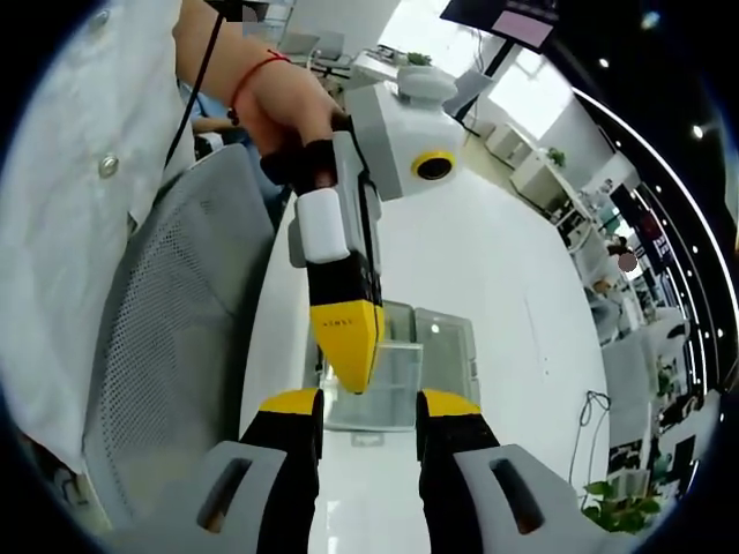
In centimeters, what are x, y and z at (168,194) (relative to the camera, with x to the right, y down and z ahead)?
(-18.3, -8.0, 15.3)

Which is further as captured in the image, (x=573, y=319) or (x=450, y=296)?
(x=573, y=319)

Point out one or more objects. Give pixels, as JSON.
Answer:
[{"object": "grey mesh chair", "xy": [174, 324]}, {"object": "box", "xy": [398, 369]}]

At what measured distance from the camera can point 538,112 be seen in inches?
127.07

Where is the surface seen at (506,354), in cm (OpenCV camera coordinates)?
(26.7, 14.2, 41.1)

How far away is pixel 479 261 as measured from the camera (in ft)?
1.695

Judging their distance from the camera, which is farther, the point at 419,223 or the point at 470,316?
the point at 419,223

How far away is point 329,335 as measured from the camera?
0.363 feet

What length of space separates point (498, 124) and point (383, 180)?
5.464 meters

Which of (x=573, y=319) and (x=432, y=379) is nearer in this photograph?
(x=432, y=379)

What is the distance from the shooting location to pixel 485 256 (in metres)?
0.536

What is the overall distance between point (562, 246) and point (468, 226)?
778mm

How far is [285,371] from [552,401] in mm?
572

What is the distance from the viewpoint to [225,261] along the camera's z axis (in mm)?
256

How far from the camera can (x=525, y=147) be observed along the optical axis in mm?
3402

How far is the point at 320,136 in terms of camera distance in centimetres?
10.8

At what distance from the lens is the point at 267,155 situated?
0.141m

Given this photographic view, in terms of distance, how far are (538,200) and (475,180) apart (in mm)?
3595
